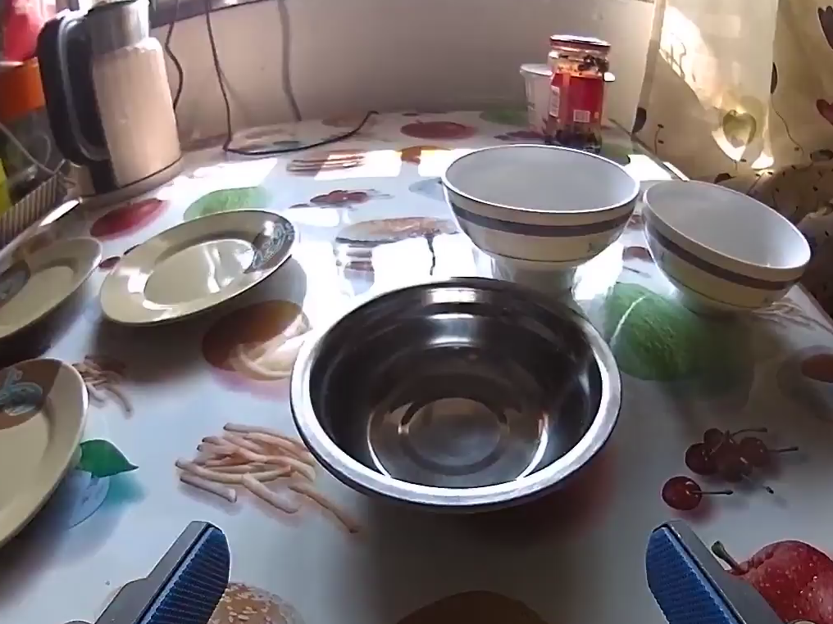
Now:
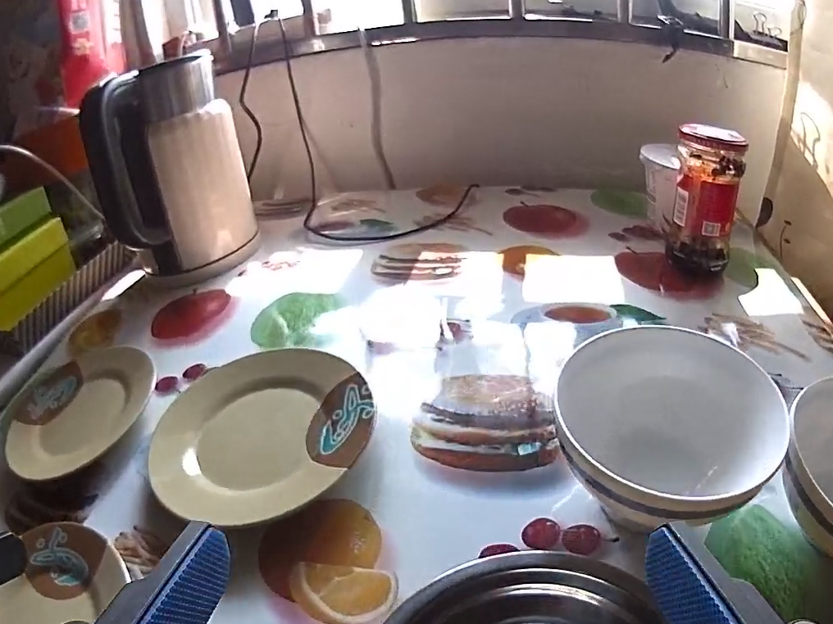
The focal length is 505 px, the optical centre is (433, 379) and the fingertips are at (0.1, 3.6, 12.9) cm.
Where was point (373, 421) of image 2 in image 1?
[295, 242]
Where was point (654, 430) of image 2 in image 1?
[529, 189]
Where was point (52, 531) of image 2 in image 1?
[7, 373]
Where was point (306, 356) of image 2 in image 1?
[234, 216]
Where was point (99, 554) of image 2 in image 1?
[54, 374]
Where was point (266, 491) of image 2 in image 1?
[205, 298]
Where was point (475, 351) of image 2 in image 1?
[379, 206]
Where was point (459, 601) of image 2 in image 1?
[380, 318]
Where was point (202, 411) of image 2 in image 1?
[145, 263]
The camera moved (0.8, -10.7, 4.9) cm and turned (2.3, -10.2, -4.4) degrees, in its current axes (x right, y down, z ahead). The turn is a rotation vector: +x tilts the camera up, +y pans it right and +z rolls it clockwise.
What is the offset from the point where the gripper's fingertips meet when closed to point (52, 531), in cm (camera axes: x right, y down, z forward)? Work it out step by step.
Match in image 1: (7, 373)
Lens distortion: too large to triangulate
Depth by eye ≈ 23.6 cm
Right of the camera ≈ -23.6 cm
Down from the camera ≈ 9.4 cm
Offset = (right, down, depth) − fingertips = (-23.6, 9.4, 23.6) − (0.1, 3.6, 12.9) = (-23.7, 5.8, 10.7) cm
Between the fingers? no
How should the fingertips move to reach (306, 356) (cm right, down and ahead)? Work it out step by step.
Match in image 1: (234, 216)
Lens distortion: too large to triangulate
Depth by eye ≈ 33.6 cm
Right of the camera ≈ -8.7 cm
Down from the camera ≈ -1.6 cm
Offset = (right, down, depth) − fingertips = (-8.7, -1.6, 33.6) − (0.1, 3.6, 12.9) = (-8.8, -5.2, 20.7) cm
Between the fingers? no
